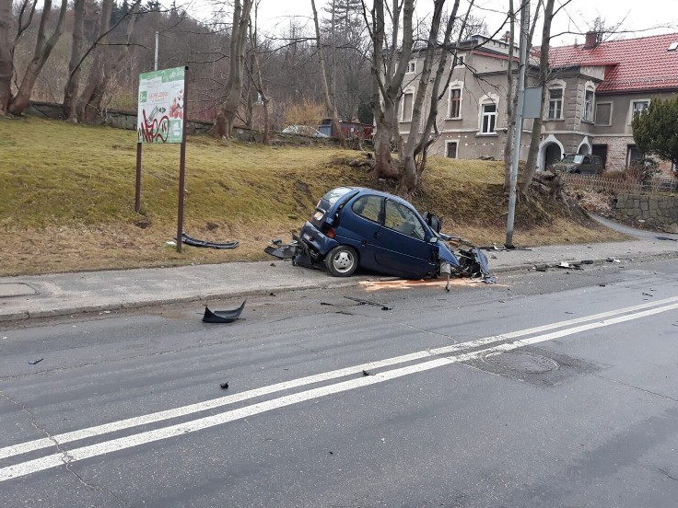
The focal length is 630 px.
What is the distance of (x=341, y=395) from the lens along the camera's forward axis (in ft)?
18.2

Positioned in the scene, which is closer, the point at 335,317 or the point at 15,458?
the point at 15,458

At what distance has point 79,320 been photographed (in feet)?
26.0

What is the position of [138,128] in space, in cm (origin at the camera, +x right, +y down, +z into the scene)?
(-430, -270, 1346)

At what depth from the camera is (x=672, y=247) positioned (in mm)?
22607

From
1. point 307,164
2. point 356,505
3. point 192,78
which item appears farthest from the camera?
point 192,78

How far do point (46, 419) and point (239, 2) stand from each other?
2312cm

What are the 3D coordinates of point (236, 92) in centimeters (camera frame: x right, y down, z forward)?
(-404, -637, 2465)

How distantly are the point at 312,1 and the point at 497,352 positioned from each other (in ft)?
82.4

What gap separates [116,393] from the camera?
17.5 ft

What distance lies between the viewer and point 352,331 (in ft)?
25.9

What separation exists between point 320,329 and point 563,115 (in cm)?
3803

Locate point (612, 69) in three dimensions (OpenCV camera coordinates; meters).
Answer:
(19.50, -13.19, 44.38)

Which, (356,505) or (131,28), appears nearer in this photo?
(356,505)

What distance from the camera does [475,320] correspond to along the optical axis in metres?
8.90

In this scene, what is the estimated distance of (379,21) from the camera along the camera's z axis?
18.6 meters

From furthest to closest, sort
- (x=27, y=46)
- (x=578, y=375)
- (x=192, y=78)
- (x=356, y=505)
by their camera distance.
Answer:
(x=27, y=46) → (x=192, y=78) → (x=578, y=375) → (x=356, y=505)

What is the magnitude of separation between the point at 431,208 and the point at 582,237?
19.2 ft

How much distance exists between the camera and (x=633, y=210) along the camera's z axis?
2835 centimetres

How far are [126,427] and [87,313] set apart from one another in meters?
4.10

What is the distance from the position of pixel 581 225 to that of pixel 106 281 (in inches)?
776

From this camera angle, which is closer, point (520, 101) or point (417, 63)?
point (520, 101)

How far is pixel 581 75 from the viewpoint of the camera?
40.8 metres
